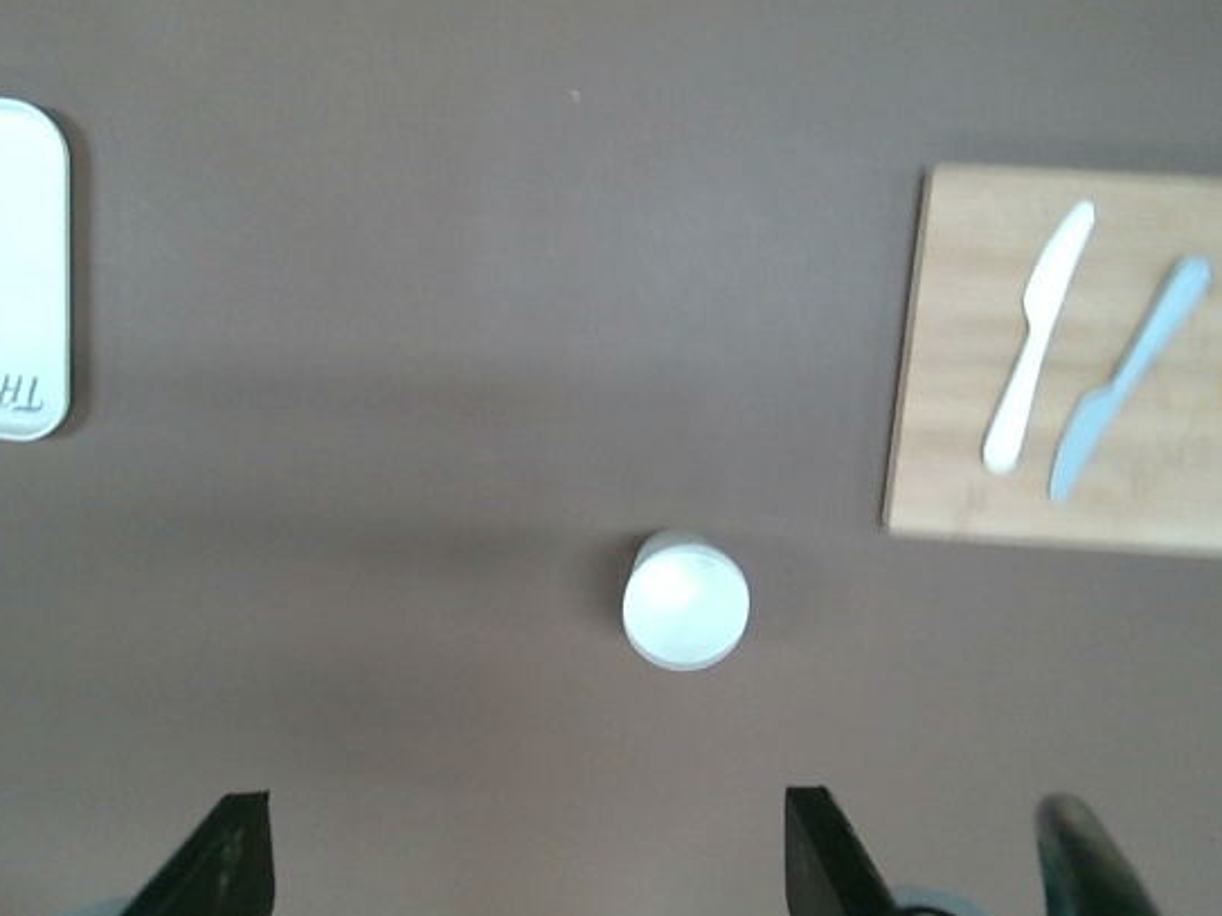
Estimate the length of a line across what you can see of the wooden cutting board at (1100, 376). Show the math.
True size ~ 24.3 cm
Edges: (1091, 545), (1113, 174)
Size in pixels = sqrt((1113 - 1091)**2 + (545 - 174)**2) = 372 px
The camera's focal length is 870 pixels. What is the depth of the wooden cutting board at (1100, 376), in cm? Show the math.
Distance = focal length * true size / size in pixels = 870 * 24.3 / 372 = 56.8 cm
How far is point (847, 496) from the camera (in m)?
0.603
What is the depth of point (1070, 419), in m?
0.574
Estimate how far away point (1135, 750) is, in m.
0.636
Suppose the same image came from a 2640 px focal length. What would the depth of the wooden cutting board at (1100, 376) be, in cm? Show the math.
Distance = focal length * true size / size in pixels = 2640 * 24.3 / 372 = 172.5 cm
